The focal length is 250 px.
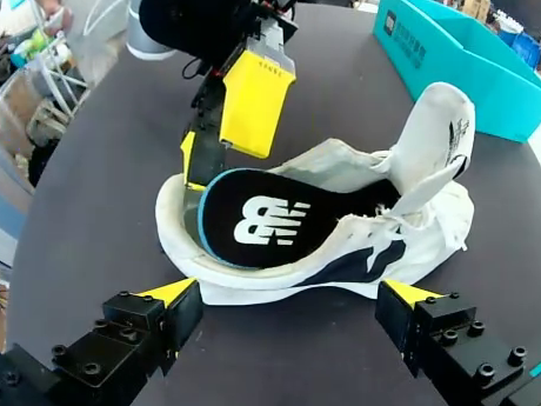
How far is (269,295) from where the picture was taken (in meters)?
0.199

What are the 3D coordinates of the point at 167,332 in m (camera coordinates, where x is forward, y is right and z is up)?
(0.075, -0.037, -0.046)

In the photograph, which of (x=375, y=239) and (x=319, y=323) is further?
(x=319, y=323)

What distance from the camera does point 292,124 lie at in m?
0.316

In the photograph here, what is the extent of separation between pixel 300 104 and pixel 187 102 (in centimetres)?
17.3

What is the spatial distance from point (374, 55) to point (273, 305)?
50.1cm

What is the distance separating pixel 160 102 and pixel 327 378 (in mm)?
427

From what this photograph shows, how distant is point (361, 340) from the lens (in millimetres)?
188

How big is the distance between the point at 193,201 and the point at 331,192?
0.093 meters

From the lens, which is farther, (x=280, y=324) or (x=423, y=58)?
(x=423, y=58)

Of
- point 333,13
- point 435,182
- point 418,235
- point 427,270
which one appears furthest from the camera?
point 333,13

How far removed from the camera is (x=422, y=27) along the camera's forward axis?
269mm

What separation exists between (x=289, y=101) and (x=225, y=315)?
11.43 inches

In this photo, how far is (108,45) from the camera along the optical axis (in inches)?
25.01

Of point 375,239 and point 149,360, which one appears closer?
point 149,360

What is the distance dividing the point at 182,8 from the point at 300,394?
1.035 ft

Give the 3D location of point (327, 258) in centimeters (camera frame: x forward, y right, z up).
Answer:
(13.6, 3.2, -3.2)

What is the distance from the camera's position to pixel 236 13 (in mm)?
127

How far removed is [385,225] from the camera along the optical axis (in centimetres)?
13.6

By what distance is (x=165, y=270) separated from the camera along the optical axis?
8.91 inches

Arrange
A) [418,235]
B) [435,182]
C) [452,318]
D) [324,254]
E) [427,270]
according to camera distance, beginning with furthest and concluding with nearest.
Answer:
[427,270], [418,235], [324,254], [435,182], [452,318]

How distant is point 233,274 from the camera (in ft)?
0.477

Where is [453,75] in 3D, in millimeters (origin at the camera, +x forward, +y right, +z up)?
(234, 244, 171)
